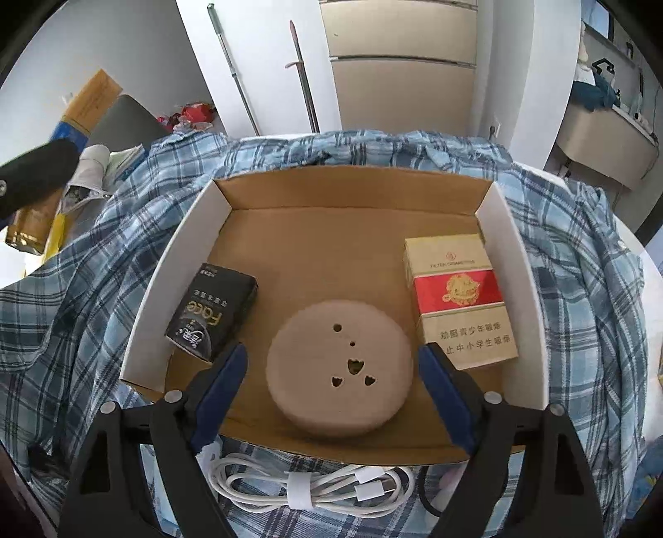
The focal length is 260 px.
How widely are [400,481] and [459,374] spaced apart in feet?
0.264

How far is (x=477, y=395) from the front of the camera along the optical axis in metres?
0.069

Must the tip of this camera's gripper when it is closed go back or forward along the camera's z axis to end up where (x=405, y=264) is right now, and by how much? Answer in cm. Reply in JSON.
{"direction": "forward", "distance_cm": 4.0}

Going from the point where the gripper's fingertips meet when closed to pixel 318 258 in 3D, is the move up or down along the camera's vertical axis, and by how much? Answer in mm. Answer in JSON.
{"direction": "up", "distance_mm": 50}

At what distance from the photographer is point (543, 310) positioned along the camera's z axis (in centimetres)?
14.2

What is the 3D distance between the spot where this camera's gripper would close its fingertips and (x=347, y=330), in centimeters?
1.6

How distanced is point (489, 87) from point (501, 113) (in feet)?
0.760

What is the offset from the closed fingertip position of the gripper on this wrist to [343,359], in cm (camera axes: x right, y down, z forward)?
(0.6, 0.9, 0.4)

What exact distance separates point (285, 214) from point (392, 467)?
20.6 centimetres

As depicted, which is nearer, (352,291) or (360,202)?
(352,291)

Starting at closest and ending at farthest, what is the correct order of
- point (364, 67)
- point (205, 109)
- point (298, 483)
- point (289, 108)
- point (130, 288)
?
point (298, 483)
point (130, 288)
point (364, 67)
point (289, 108)
point (205, 109)

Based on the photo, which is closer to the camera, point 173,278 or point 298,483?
point 298,483

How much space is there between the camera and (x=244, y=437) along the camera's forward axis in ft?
0.314

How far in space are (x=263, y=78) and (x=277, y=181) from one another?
149.2cm

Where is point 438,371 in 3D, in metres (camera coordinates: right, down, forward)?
(0.042, 0.037, 0.088)

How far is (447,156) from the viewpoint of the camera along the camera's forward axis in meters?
0.214

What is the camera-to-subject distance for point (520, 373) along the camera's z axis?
10.7 centimetres

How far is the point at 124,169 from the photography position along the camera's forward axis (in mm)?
322

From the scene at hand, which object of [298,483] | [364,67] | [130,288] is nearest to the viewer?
[298,483]

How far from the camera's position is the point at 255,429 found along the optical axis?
12.3 centimetres

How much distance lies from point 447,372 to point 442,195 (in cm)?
14.7

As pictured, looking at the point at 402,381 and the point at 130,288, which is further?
the point at 130,288

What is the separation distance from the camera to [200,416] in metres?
0.062

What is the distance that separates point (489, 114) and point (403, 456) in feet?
5.119

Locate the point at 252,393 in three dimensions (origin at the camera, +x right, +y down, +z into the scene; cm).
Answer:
(-4.9, 7.3, 14.2)

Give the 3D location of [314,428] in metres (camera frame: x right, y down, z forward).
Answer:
(-0.009, 0.080, 0.117)

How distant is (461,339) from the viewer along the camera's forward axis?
12.2cm
